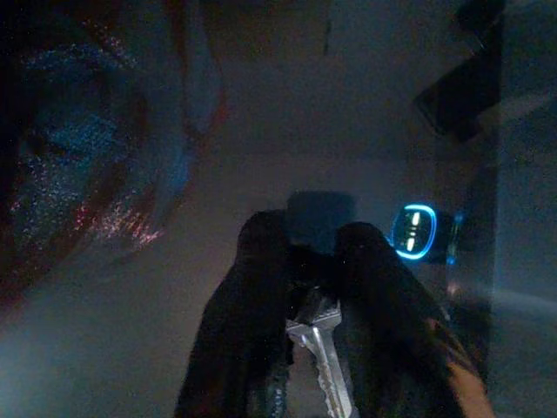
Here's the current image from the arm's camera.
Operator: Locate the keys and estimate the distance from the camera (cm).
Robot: x=322, y=347, 9.3 centimeters
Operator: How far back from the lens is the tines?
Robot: not in frame
